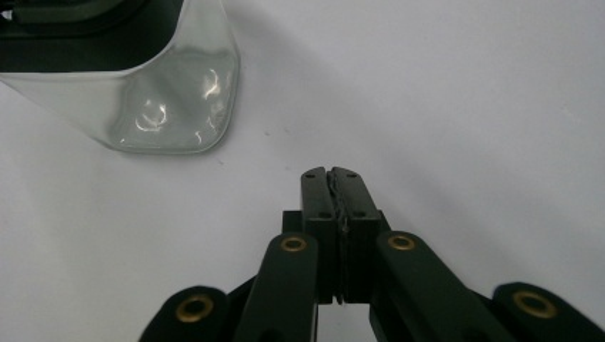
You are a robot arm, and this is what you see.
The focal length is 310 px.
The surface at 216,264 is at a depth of 13.8 centimetres.
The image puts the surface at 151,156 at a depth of 16.1 centimetres.
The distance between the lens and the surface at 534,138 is 14.8 centimetres.
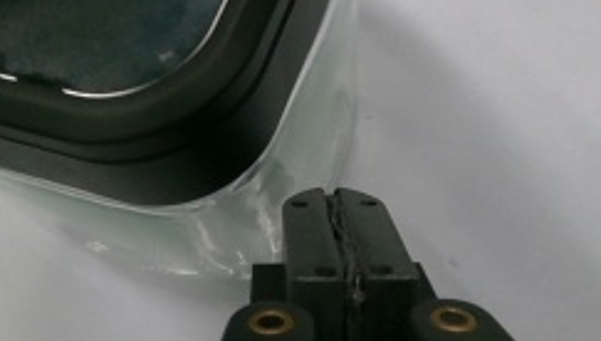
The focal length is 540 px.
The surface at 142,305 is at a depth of 13.8 centimetres.
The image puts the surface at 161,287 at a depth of 13.9 centimetres.
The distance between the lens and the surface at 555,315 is 12.9 centimetres.
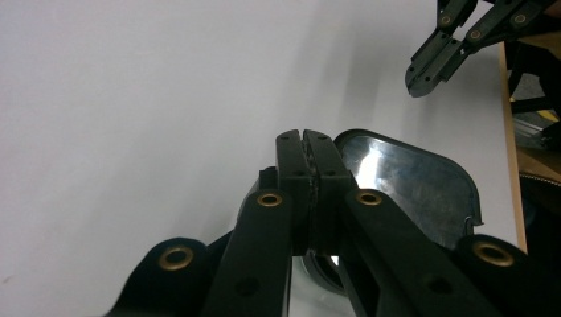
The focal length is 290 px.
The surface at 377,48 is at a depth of 30.5 centimetres.
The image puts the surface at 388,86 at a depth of 28.1 centimetres.
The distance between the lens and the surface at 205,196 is 20.0 centimetres.
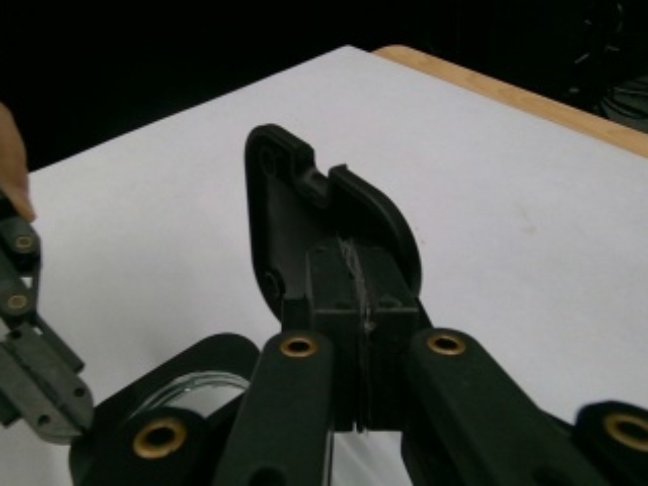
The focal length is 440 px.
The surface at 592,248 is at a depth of 28.5 centimetres.
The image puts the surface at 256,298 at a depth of 28.7 centimetres.
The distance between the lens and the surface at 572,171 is 33.9 centimetres.
